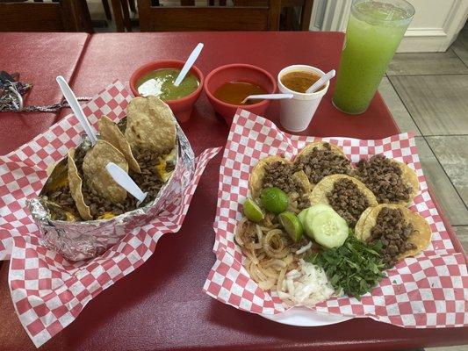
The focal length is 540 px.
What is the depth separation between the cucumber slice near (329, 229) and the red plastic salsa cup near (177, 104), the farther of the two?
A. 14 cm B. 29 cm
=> A
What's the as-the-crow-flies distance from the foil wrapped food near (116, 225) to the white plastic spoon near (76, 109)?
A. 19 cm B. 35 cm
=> A
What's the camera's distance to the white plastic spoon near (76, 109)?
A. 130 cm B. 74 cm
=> B
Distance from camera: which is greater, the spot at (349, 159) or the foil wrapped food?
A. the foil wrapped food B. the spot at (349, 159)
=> B
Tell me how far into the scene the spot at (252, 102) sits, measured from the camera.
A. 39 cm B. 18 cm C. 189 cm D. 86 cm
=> D
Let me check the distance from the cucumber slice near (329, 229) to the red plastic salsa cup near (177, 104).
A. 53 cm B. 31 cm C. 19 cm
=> B
